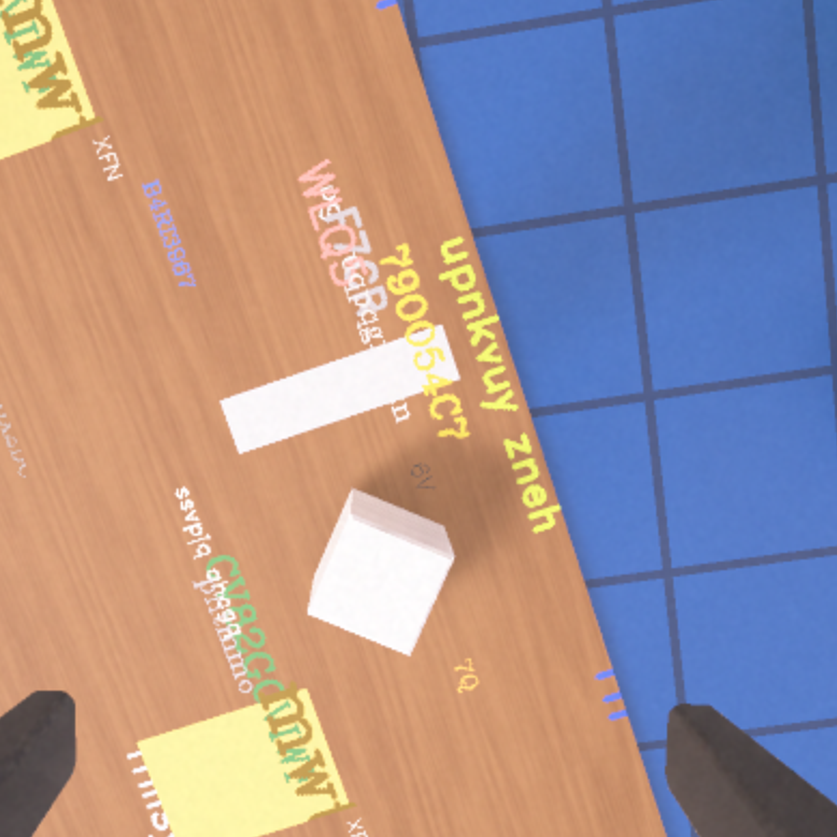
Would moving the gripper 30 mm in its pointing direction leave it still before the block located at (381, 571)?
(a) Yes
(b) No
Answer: a
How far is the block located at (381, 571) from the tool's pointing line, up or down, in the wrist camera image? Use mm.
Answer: 7 mm up
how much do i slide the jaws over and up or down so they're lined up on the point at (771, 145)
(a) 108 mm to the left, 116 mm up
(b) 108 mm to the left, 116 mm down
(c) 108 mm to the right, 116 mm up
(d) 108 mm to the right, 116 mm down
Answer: c
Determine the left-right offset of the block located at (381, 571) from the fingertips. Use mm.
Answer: 3 mm to the right
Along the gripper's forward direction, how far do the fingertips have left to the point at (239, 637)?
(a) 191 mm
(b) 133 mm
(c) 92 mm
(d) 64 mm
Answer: c
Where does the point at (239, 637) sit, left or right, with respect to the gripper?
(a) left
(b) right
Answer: a
